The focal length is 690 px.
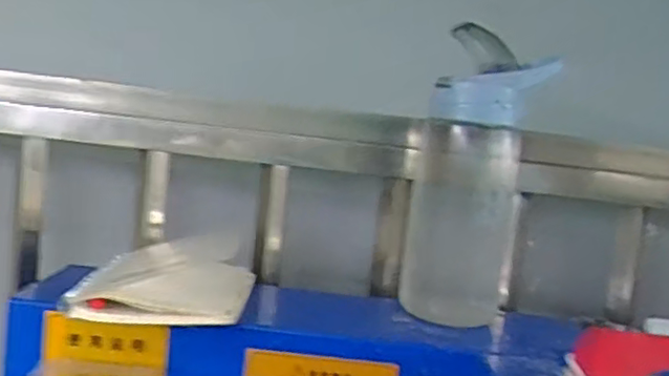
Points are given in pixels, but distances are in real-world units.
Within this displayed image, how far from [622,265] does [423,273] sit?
19.0 centimetres

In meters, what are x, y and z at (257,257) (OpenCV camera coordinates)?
(-0.064, 0.058, 0.575)

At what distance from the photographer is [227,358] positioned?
0.452m

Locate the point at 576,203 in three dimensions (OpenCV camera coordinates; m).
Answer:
(0.232, 0.015, 0.662)

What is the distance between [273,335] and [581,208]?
0.346 m

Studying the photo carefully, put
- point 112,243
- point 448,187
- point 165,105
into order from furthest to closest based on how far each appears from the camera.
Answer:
1. point 112,243
2. point 165,105
3. point 448,187

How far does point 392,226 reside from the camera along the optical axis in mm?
561

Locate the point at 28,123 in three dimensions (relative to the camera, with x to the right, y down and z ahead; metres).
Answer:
(-0.243, -0.051, 0.550)

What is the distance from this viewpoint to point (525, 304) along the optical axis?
0.738 meters

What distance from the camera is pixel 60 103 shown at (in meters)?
0.552

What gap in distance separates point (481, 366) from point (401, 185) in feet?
0.522

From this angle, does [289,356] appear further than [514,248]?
No

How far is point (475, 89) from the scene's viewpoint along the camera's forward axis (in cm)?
49.2

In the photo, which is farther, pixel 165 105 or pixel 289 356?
pixel 165 105

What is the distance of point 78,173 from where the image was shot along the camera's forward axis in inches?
26.13

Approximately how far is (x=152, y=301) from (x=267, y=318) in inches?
6.08

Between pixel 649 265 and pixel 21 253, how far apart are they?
0.632 metres

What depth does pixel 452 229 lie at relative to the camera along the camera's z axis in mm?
506

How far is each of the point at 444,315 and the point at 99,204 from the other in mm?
352

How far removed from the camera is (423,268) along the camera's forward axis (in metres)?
0.523

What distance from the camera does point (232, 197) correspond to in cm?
65.8

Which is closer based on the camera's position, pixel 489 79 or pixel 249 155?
pixel 489 79

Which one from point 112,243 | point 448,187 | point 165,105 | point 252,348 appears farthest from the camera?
point 112,243
